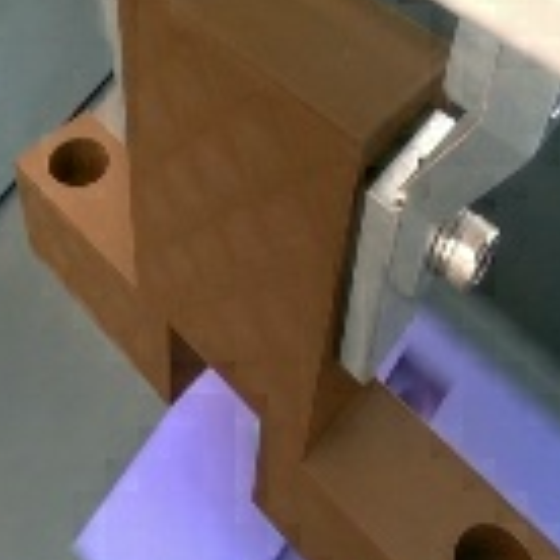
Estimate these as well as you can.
Out of pixel column 30, row 257 and pixel column 277, row 66, the one further from the camera is pixel column 30, row 257.
The distance of pixel column 399, row 456 from pixel column 282, row 411 is about 3.2 centimeters.
The difference in camera distance, pixel column 399, row 456 minus pixel column 168, row 135, is 2.1 centimeters.
The image puts pixel column 371, row 330 at a depth of 12.1 centimeters.
